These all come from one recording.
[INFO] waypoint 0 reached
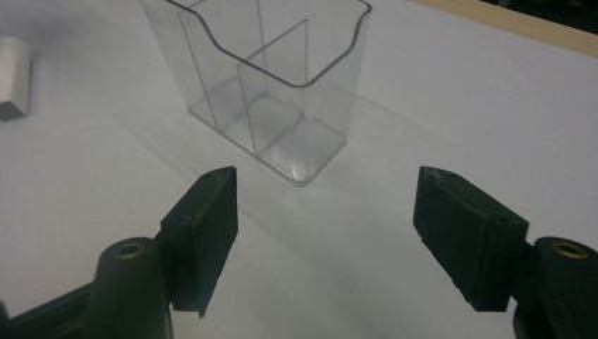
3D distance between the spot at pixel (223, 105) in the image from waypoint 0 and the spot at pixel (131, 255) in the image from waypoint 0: 14.7 cm
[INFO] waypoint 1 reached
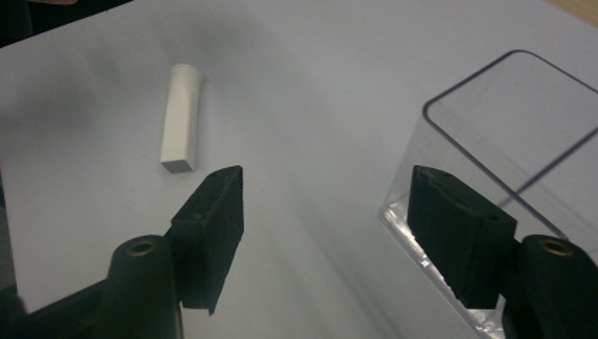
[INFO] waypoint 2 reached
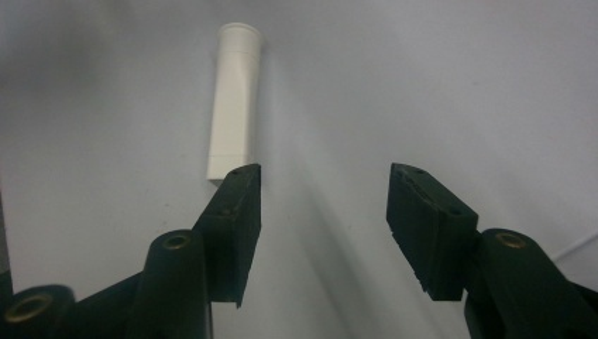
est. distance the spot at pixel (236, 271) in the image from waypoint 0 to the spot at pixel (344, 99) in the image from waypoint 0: 12.0 cm
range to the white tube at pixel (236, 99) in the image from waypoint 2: 16.2 cm
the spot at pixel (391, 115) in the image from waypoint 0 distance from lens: 24.8 cm
